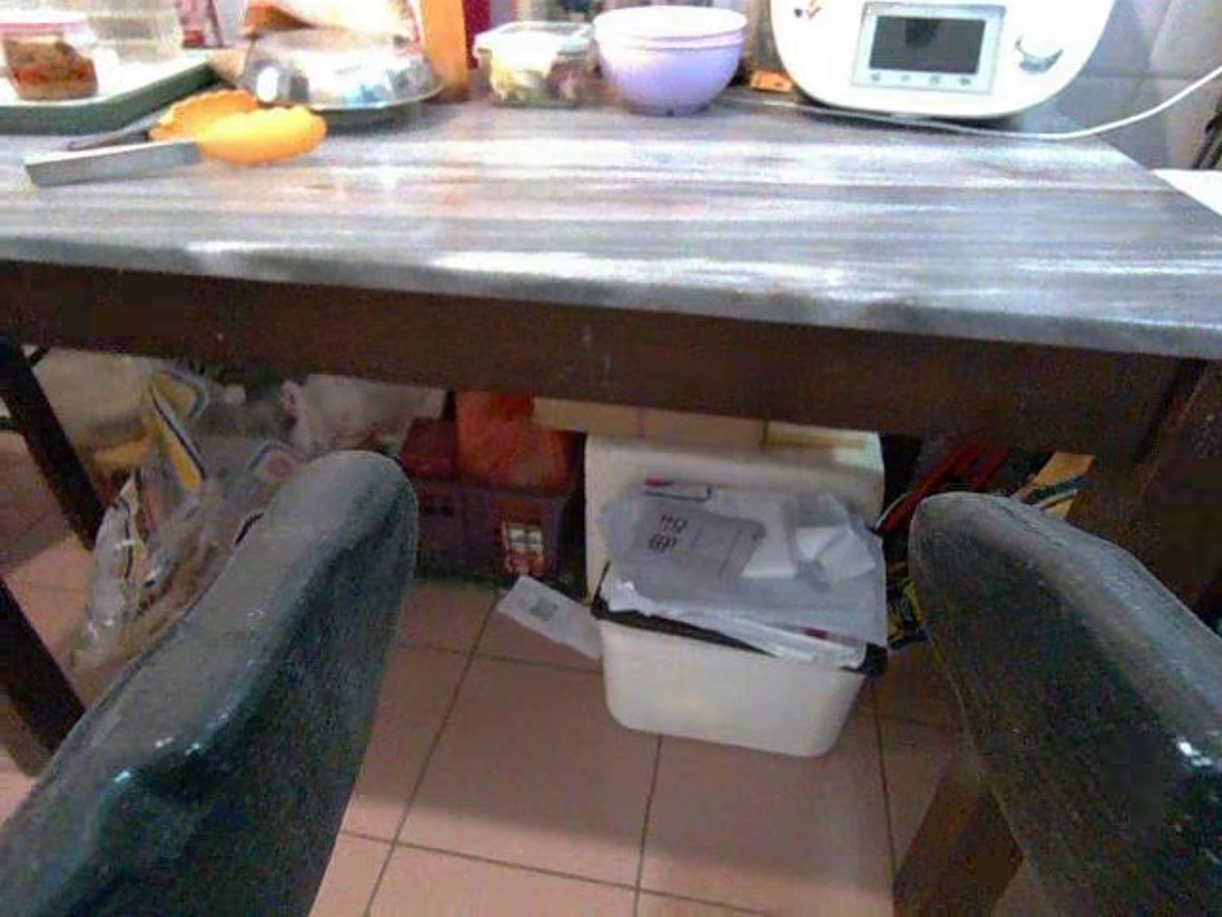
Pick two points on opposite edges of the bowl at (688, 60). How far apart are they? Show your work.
Physical span ≈ 12.5 cm
Endpoints: (600, 60), (737, 60)
Span in the image = 737 − 600 = 137 px
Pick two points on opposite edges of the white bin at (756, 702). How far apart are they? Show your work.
Physical span ≈ 28.3 cm
Endpoints: (603, 671), (843, 721)
Span in the image = √((843 − 603)² + (721 − 671)²) = 245 px
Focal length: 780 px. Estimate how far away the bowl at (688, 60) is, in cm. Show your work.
Distance = focal length × physical span / span in the image = 780 × 12.5 / 137 = 71.2 cm
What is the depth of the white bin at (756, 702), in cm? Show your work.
Distance = focal length × physical span / span in the image = 780 × 28.3 / 245 = 90.1 cm
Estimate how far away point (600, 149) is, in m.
0.610
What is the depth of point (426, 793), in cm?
92.7
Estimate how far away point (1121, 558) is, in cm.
7.7
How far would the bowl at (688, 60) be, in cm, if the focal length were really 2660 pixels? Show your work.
Distance = focal length × physical span / span in the image = 2660 × 12.5 / 137 = 242.7 cm
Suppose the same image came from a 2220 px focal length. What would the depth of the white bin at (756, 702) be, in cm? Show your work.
Distance = focal length × physical span / span in the image = 2220 × 28.3 / 245 = 256.4 cm
